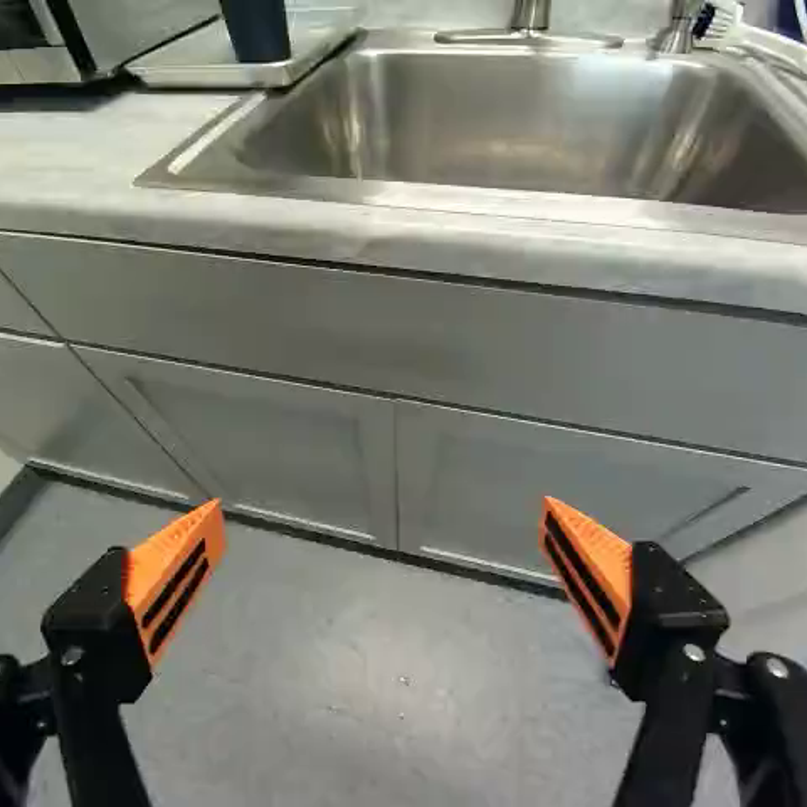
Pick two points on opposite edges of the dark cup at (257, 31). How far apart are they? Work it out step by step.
Actual size: about 6.8 cm
Endpoints: (229, 31), (286, 31)
Apparent size = 286 - 229 = 57 px
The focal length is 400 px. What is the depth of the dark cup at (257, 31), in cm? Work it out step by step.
Distance = focal length * actual size / apparent size = 400 * 6.8 / 57 = 47.7 cm
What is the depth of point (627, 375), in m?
0.355
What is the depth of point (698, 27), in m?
0.515
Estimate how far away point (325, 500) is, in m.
0.809
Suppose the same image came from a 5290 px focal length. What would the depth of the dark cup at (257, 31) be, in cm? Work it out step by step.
Distance = focal length * actual size / apparent size = 5290 * 6.8 / 57 = 631.1 cm
